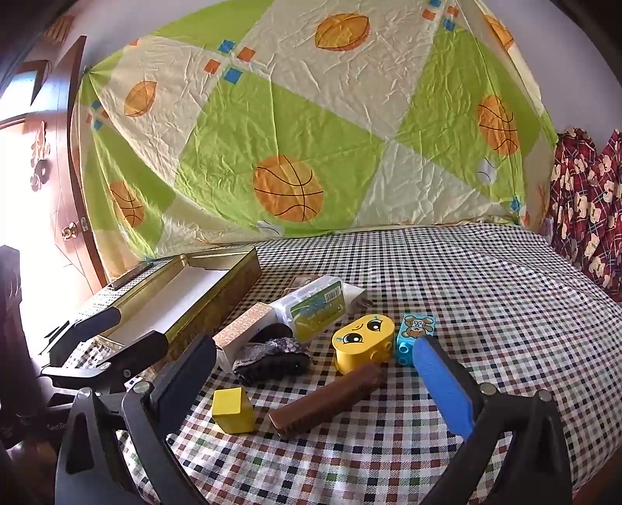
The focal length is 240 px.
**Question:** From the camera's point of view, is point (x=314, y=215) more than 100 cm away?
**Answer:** no

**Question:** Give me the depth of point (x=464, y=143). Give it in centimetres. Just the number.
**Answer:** 41.3

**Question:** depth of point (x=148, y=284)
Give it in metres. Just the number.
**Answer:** 0.373

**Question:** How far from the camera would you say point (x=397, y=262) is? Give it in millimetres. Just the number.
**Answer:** 391

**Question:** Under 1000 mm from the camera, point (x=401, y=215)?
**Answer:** yes

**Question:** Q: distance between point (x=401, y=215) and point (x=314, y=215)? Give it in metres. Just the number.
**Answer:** 0.200

